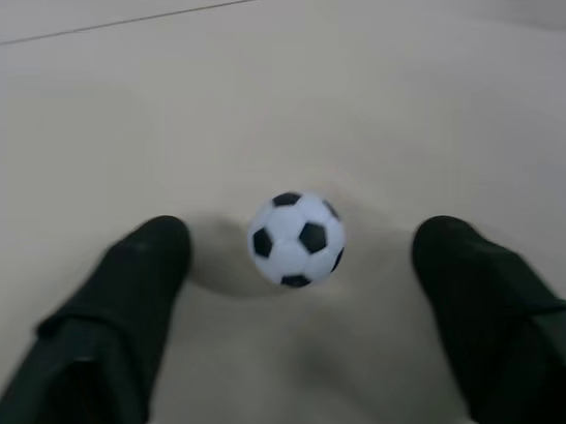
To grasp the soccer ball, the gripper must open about 0.8 in.
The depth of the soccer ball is 3.4 in.
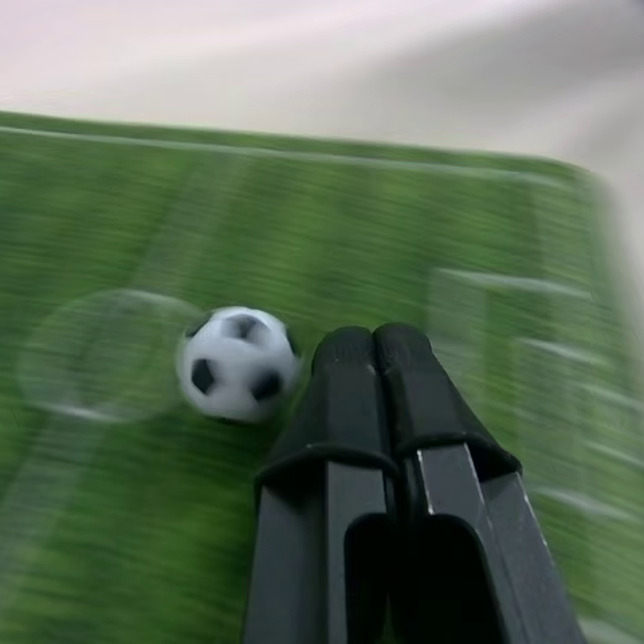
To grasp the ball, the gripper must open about 1.0 in.
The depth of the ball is 3.9 in.
